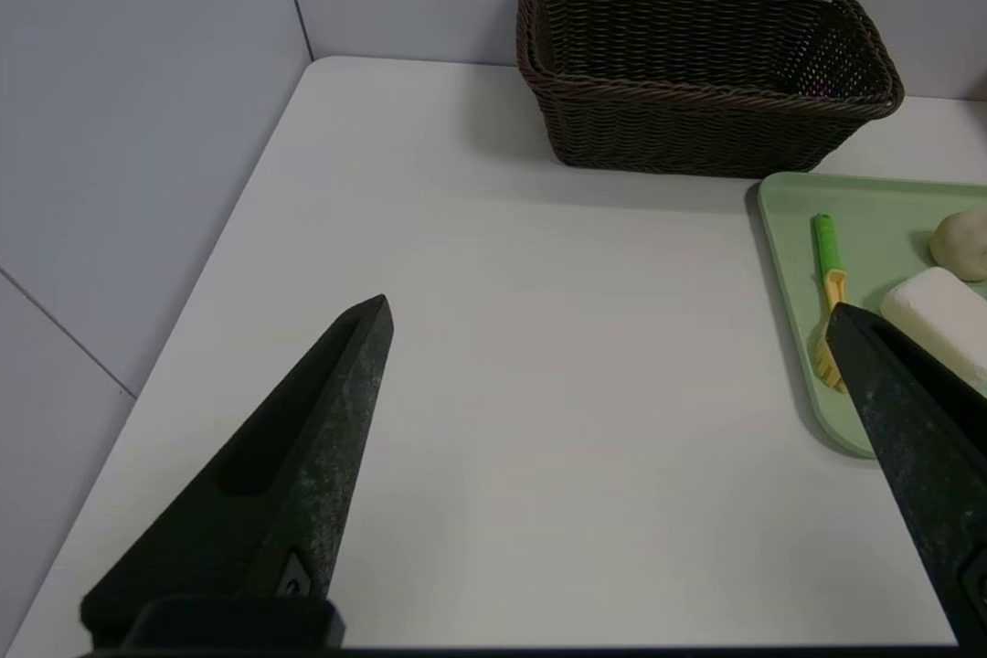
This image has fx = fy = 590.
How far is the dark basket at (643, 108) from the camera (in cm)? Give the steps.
Actual size ~ 27.8 cm
Edge pixels: (532, 89), (902, 89)
Apparent size = 902 - 532 = 370 px
Depth = focal length * actual size / apparent size = 590 * 27.8 / 370 = 44.3 cm
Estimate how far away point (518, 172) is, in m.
0.506
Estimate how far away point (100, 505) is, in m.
0.317
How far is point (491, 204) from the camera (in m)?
0.478
